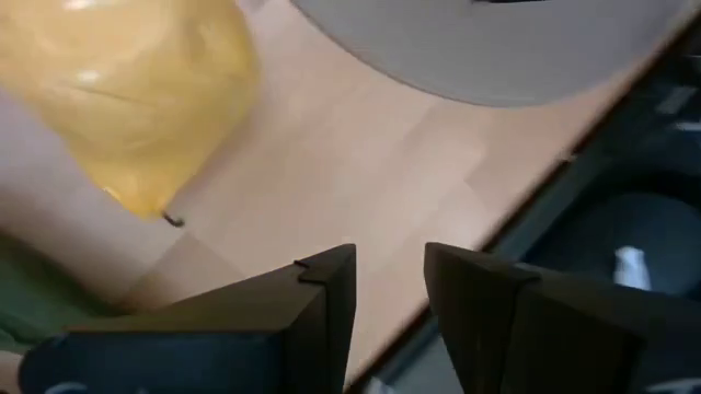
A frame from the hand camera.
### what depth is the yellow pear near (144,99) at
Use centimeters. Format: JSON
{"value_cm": 14.5}

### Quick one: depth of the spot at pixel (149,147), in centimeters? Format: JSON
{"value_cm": 15.8}

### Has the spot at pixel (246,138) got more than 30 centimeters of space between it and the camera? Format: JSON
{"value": false}

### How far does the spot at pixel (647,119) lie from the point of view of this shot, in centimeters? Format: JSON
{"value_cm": 26.0}

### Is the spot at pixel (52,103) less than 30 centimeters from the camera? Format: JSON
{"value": true}

